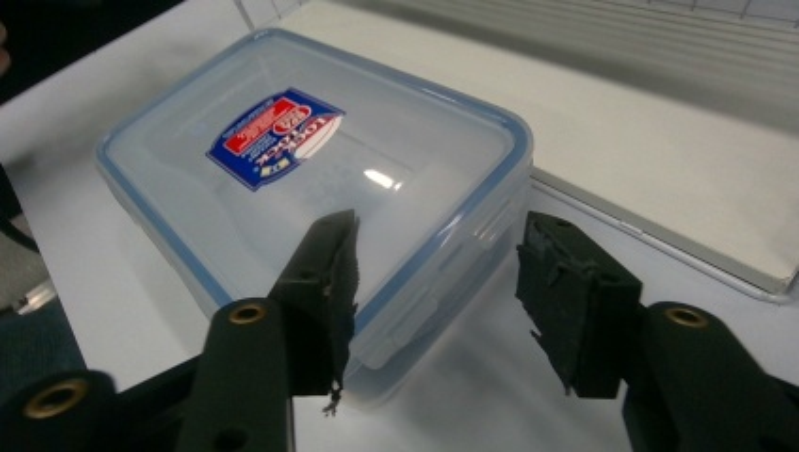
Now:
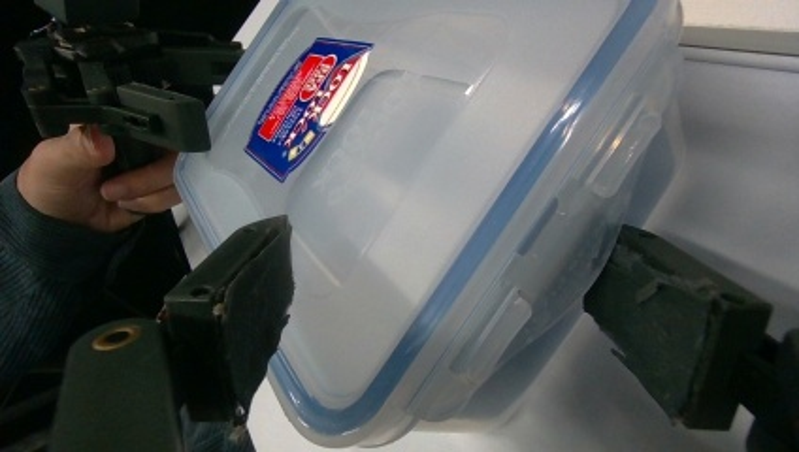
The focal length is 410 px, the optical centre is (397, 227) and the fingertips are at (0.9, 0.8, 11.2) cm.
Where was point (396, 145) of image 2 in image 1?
[363, 189]
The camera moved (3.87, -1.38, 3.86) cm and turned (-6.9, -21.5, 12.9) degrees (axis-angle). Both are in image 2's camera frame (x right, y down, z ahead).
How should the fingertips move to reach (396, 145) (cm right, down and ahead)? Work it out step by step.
Match in image 1: (363, 189)
Lens distortion: small
Corrected for the turn = (363, 189) rotated by (6.9, 21.5, -12.9) degrees = (506, 127)
Shift in x = 506 - 396 = 110 px
Pixels from centre = 506 - 397 = 109 px
Depth = (focal length * move right - pixels from centre * move ahead) / shift = (410 * 3.87 - 109 * 3.86) / 110 = (1586.7 - 420.74) / 110 = 1165.96 / 110 = 10.6 cm
Right of the camera = (x - centre x) * depth / focal length = (396 - 397) * 10.6 / 410 = 0.0 cm
Down from the camera = (y - centre y) * depth / focal length = (145 - 227) * 10.6 / 410 = -2.1 cm
From the fingertips = (right, down, depth) - fingertips = (0.0, -2.1, 10.6) - (0.9, 0.8, 11.2) = (-0.9, -2.9, -0.6) cm
Would closing now pinch that exact spot? no
